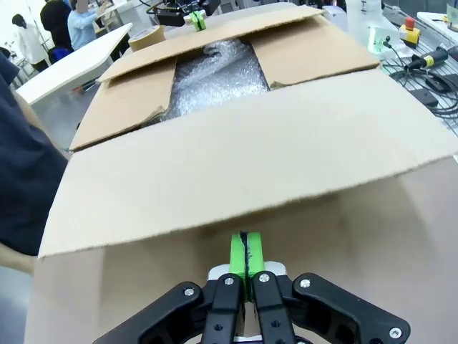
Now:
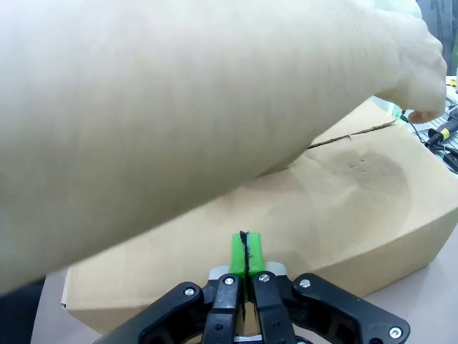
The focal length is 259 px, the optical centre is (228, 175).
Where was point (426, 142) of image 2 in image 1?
[406, 65]
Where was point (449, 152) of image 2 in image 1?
[432, 76]
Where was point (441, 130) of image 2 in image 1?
[425, 57]
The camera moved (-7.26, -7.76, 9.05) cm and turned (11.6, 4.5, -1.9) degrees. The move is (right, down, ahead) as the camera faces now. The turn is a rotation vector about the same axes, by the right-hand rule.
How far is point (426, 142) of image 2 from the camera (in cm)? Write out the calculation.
In image 1: (406, 65)
Lens distortion: too large to triangulate
Estimated depth ≈ 54.7 cm
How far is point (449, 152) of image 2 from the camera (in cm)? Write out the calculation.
In image 1: (432, 76)
Lens distortion: too large to triangulate
Estimated depth ≈ 52.0 cm
